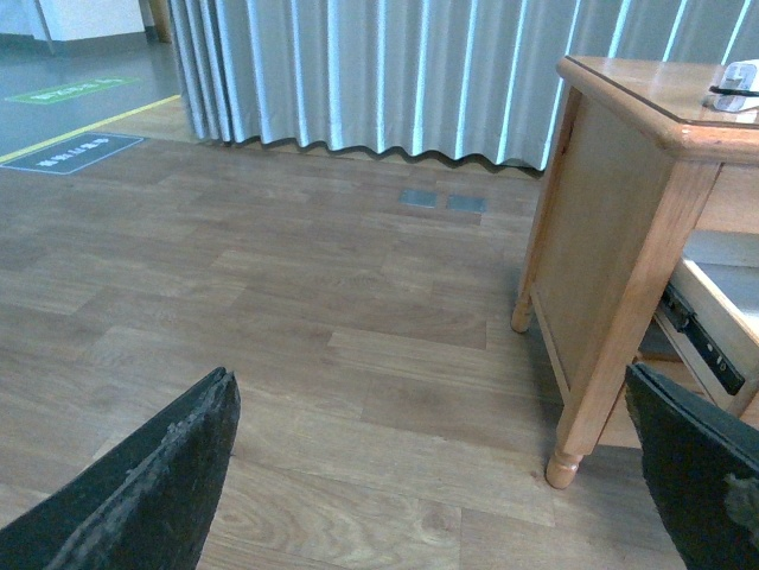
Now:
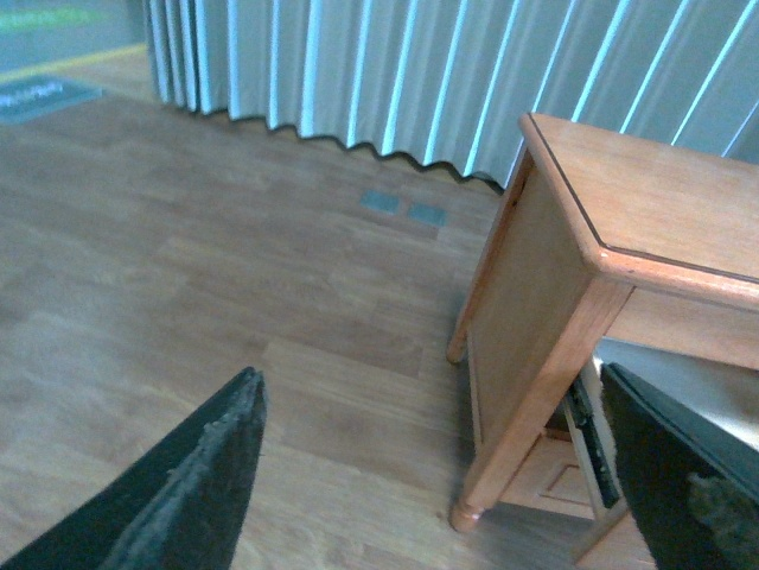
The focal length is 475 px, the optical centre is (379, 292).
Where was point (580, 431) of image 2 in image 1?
[683, 334]
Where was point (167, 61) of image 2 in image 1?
[200, 99]
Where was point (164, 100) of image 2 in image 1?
[200, 136]
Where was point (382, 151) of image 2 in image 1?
[413, 152]
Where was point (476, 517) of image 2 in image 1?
[574, 467]
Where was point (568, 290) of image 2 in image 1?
[648, 188]
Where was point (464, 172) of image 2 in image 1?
[497, 161]
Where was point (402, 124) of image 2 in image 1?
[429, 124]
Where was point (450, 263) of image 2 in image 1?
[498, 244]
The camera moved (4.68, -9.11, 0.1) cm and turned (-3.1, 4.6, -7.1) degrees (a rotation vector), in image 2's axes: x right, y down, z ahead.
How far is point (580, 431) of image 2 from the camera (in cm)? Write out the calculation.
Same point in image 1: (683, 334)
Lens distortion: small
With the camera's turn undone = (683, 334) rotated by (3.1, -4.6, 7.1) degrees = (625, 340)
Parallax in y = 340 - 431 = -91 px
Pixels from centre = 340 - 292 = 48 px
Depth = (focal length · move down - pixels from centre · move ahead) / parallax = (475 · (-9.11) - 48 · 0.1) / (-91) = (-4327.25 - 4.8) / (-91) = -4332.05 / (-91) = 47.6 cm
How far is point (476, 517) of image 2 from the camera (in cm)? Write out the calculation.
Same point in image 1: (574, 467)
Lens distortion: small
With the camera's turn undone = (574, 467) rotated by (3.1, -4.6, 7.1) degrees = (507, 453)
Parallax in y = 453 - 517 = -64 px
Pixels from centre = 453 - 292 = 161 px
Depth = (focal length · move down - pixels from centre · move ahead) / parallax = (475 · (-9.11) - 161 · 0.1) / (-64) = (-4327.25 - 16.1) / (-64) = -4343.35 / (-64) = 67.9 cm
